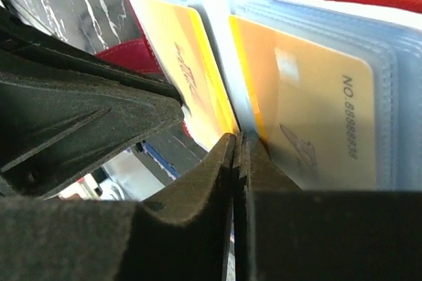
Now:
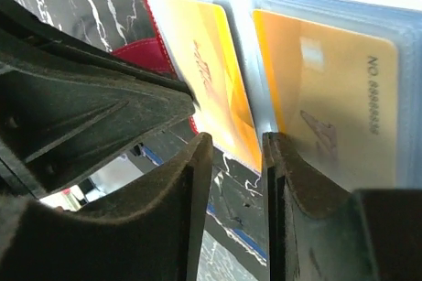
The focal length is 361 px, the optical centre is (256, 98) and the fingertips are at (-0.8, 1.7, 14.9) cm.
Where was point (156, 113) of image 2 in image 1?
[142, 120]
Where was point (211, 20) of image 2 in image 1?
[189, 24]
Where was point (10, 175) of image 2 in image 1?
out of view
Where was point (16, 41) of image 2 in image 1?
out of view
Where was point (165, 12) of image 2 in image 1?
[146, 14]
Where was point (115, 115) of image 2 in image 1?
[98, 122]
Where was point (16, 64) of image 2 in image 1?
out of view
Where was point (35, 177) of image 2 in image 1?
[12, 186]
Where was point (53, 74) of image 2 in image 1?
[26, 81]
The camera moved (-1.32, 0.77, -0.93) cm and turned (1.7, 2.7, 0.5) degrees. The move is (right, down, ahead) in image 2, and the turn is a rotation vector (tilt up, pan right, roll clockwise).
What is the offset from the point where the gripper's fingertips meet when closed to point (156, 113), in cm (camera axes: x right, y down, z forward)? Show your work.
Match in image 1: (142, 120)
Lens distortion: small
Corrected for the turn = (142, 120) rotated by (-1.7, -2.7, -0.5) degrees = (123, 132)
Parallax in x = 123 - 156 = -33 px
Pixels from centre = 123 - 256 = -133 px
Depth = (focal length * move right - pixels from centre * move ahead) / parallax = (361 * (-1.32) - (-133) * (-0.93)) / (-33) = (-476.52 - 123.69) / (-33) = -600.21 / (-33) = 18.2 cm
Right of the camera = (x - centre x) * depth / focal length = (156 - 256) * 18.2 / 361 = -5.0 cm
Down from the camera = (y - centre y) * depth / focal length = (113 - 98) * 18.2 / 361 = 0.8 cm
Offset = (right, down, depth) - fingertips = (-5.0, 0.8, 18.2) - (-0.8, 1.7, 14.9) = (-4.2, -0.9, 3.3) cm
Would closing now pinch that exact spot? no
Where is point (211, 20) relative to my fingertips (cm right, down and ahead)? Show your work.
Match in image 1: (189, 24)
Lens distortion: small
Corrected for the turn = (189, 24) rotated by (-1.7, -2.7, -0.5) degrees = (171, 35)
Parallax in x = 171 - 211 = -40 px
Pixels from centre = 171 - 256 = -85 px
Depth = (focal length * move right - pixels from centre * move ahead) / parallax = (361 * (-1.32) - (-85) * (-0.93)) / (-40) = (-476.52 - 79.05) / (-40) = -555.57 / (-40) = 13.9 cm
Right of the camera = (x - centre x) * depth / focal length = (211 - 256) * 13.9 / 361 = -1.7 cm
Down from the camera = (y - centre y) * depth / focal length = (20 - 98) * 13.9 / 361 = -3.0 cm
Offset = (right, down, depth) - fingertips = (-1.7, -3.0, 13.9) - (-0.8, 1.7, 14.9) = (-0.9, -4.7, -1.0) cm
Would closing now pinch that exact spot? no
